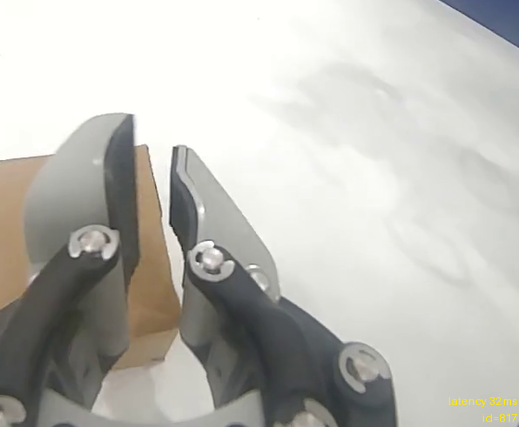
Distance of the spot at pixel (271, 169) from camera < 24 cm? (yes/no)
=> no
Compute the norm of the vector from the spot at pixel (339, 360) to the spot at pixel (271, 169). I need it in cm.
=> Roughly 23.6 cm.
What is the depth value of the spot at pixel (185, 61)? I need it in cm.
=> It's 35.3 cm away.
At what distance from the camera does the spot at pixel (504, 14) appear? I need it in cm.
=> About 52.1 cm from the camera.
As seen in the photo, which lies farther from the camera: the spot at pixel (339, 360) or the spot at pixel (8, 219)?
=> The spot at pixel (8, 219) is the farther one.
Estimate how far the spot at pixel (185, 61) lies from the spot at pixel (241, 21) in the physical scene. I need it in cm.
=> It comes to 9.2 cm.
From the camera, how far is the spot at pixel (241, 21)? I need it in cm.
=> Roughly 40.6 cm from the viewpoint.
